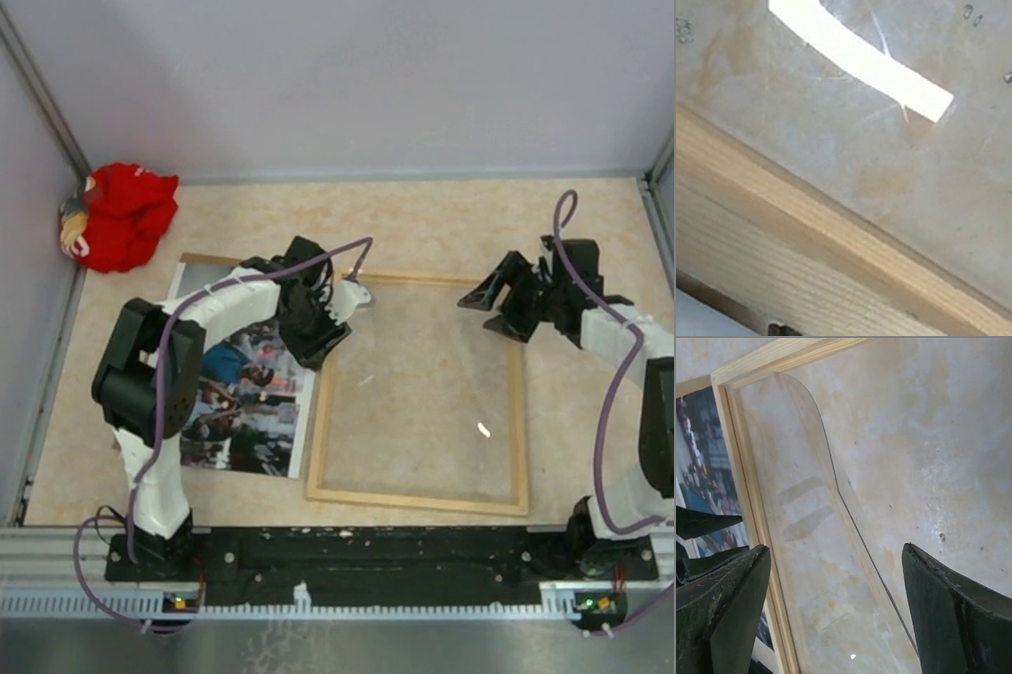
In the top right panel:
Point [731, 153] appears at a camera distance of fourteen centimetres.
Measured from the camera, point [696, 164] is thirteen centimetres away.
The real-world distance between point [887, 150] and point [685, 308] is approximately five centimetres.
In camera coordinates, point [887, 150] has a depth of fifteen centimetres.
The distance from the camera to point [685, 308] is fourteen centimetres.
